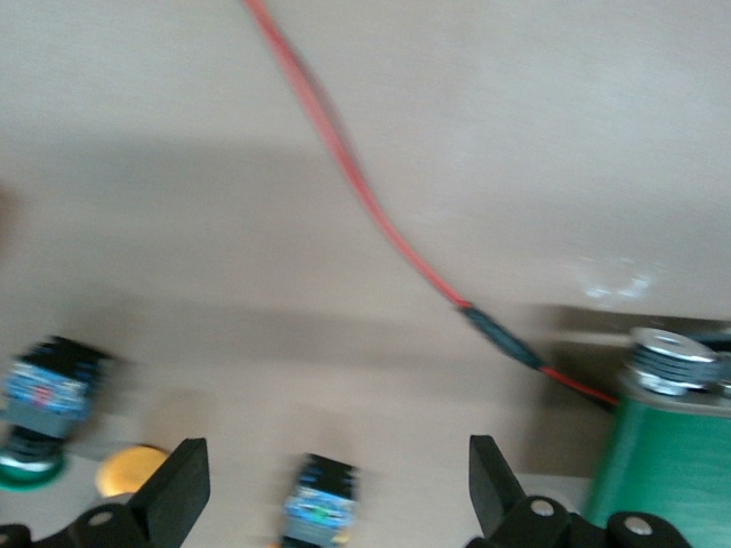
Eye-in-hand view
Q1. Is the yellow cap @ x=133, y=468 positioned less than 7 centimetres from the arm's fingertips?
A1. no

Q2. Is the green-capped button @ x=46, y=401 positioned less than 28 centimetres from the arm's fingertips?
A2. yes

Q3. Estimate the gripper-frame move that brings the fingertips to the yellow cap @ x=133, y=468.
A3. left: 12.6 centimetres, down: 5.5 centimetres and forward: 8.4 centimetres

